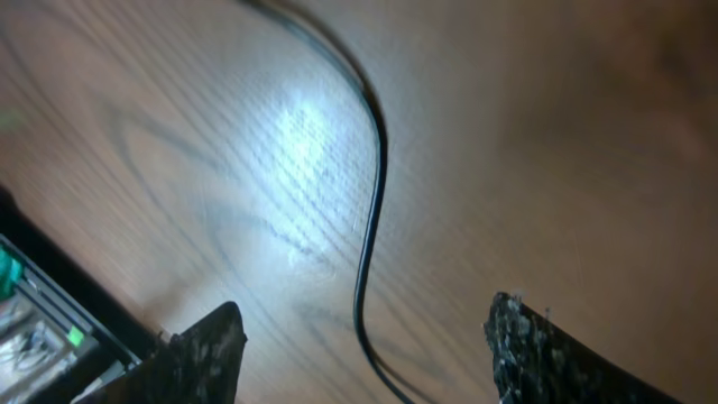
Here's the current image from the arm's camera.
- straight-line distance the surface at <352, 152> to the surface at <328, 140> (centimeters): 1.5
- depth to the surface at <347, 182> (centimeters): 21.1
- the surface at <328, 140> distance from lens (centimeters): 20.5
- the surface at <480, 28> depth (from camera) (centimeters): 16.2
- the surface at <435, 92> distance from the surface at <480, 28> (centimeters): 3.3
- camera proximity the surface at <546, 171> vs the surface at <352, 152>: surface at <546, 171>
